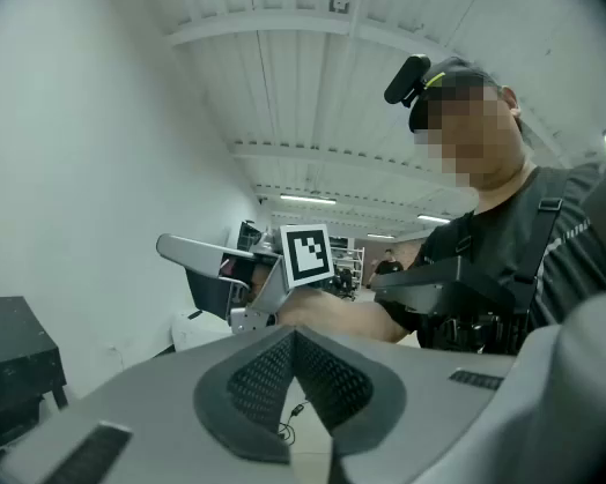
Pick the nearer of point [190, 210] and point [407, 156]. Reply in plain English.
Answer: That would be point [190, 210].
Report the depth value at point [217, 133]. Reply in plain English.
Answer: 2.44 meters from the camera.
How far back from the lens is point [407, 129]? Reply in plain English.
Answer: The depth is 2.39 meters.
From the camera, how far is point [349, 138]? Reply in plain English.
Answer: Approximately 2.86 meters.
